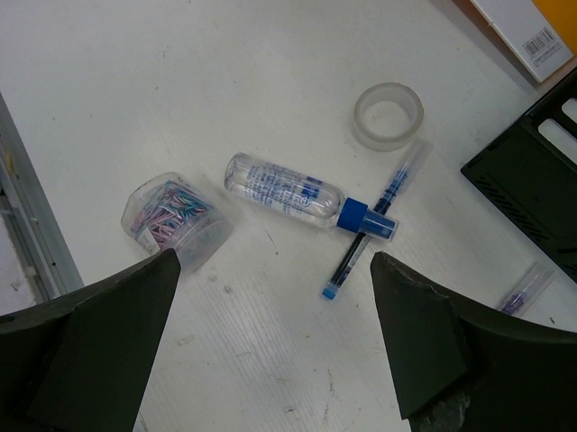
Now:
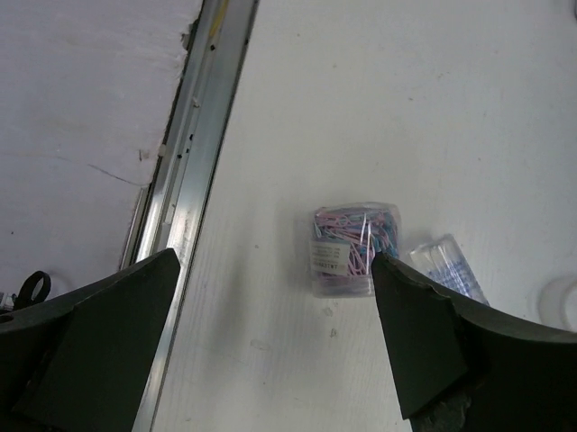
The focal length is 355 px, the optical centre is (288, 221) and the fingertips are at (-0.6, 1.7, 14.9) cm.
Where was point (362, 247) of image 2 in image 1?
[169, 219]
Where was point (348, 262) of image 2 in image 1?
[157, 238]
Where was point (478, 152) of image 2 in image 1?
[230, 78]
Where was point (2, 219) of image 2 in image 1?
out of view
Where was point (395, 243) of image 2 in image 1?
[192, 196]
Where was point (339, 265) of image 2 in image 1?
[152, 246]
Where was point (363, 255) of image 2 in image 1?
[172, 223]
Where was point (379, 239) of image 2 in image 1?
[171, 205]
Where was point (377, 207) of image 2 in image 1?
[156, 185]
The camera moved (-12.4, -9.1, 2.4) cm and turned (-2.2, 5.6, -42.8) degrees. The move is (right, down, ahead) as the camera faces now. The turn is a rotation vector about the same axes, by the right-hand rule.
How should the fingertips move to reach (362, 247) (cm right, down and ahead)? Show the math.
Same point in image 1: (169, 219)
Lens distortion: small
Without the rotation = (169, 219) rotated by (2.2, -5.6, 42.8) degrees = (171, 110)
Parallax in x = 171 − 362 = -191 px
Pixels from centre = 171 − 288 = -117 px
Depth = (focal length × move right − pixels from centre × move ahead) / parallax = (355 × (-12.4) − (-117) × 2.4) / (-191) = (-4402 − (-280.8)) / (-191) = -4121.2 / (-191) = 21.6 cm
Right of the camera = (x − centre x) × depth / focal length = (362 − 288) × 21.6 / 355 = 4.5 cm
Down from the camera = (y − centre y) × depth / focal length = (247 − 221) × 21.6 / 355 = 1.6 cm
From the fingertips = (right, down, depth) − fingertips = (4.5, 1.6, 21.6) − (-0.6, 1.7, 14.9) = (5.1, -0.1, 6.7) cm
Would closing now pinch that exact spot? no
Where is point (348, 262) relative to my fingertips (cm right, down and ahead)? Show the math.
Same point in image 1: (157, 238)
Lens distortion: small
Without the rotation = (157, 238) rotated by (2.2, -5.6, 42.8) degrees = (148, 116)
Parallax in x = 148 − 348 = -200 px
Pixels from centre = 148 − 288 = -140 px
Depth = (focal length × move right − pixels from centre × move ahead) / parallax = (355 × (-12.4) − (-140) × 2.4) / (-200) = (-4402 − (-336)) / (-200) = -4066 / (-200) = 20.3 cm
Right of the camera = (x − centre x) × depth / focal length = (348 − 288) × 20.3 / 355 = 3.4 cm
Down from the camera = (y − centre y) × depth / focal length = (262 − 221) × 20.3 / 355 = 2.3 cm
From the fingertips = (right, down, depth) − fingertips = (3.4, 2.3, 20.3) − (-0.6, 1.7, 14.9) = (4.0, 0.6, 5.4) cm
Would closing now pinch that exact spot? no
